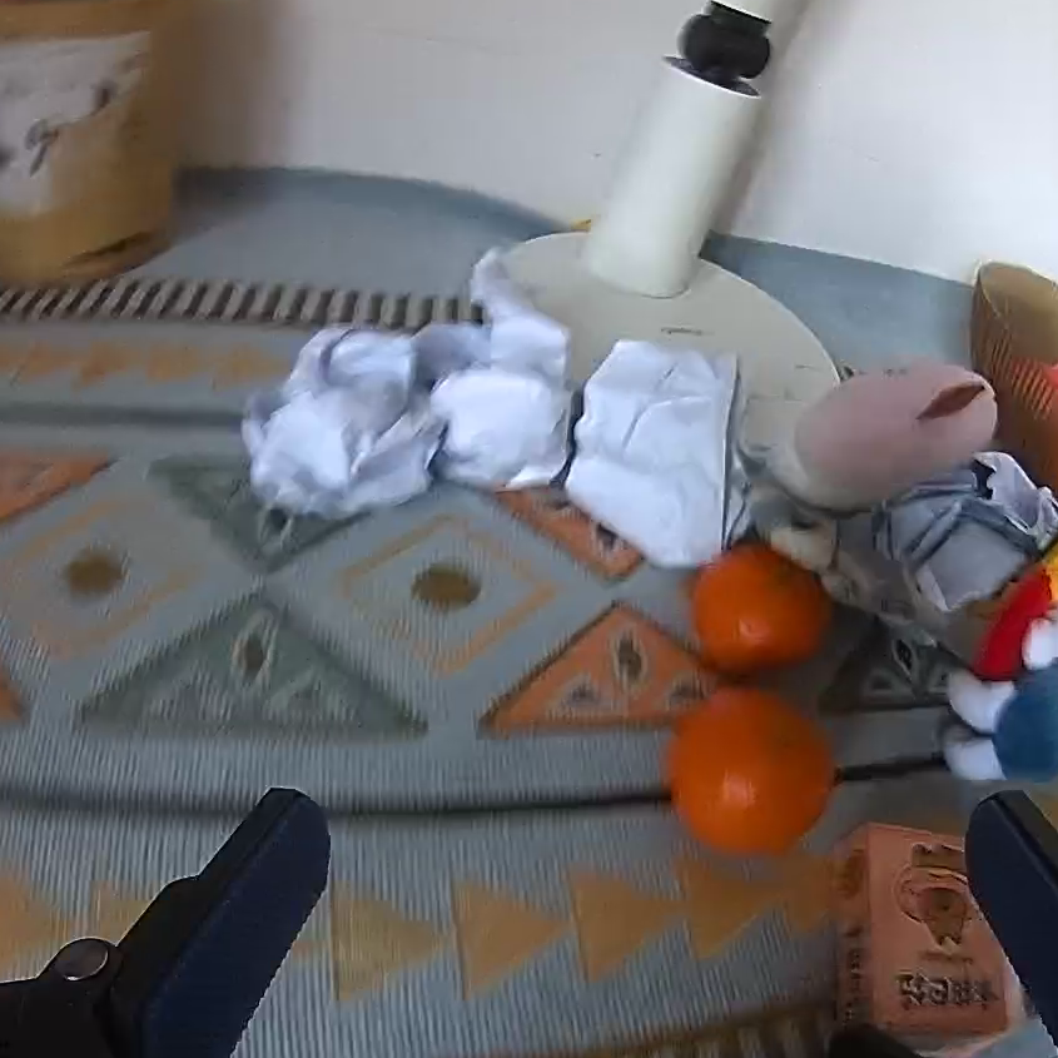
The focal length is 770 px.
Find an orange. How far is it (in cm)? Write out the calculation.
Position in the image: (745, 758)
Endpoints: (667, 770), (833, 770)
Apparent size = 833 - 667 = 166 px
Real size ≈ 3.8 cm
Distance = focal length × real size / apparent size = 770 × 3.8 / 166 = 17.6 cm
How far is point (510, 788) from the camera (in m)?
0.172
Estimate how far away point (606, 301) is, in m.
0.304
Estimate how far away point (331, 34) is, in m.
0.259
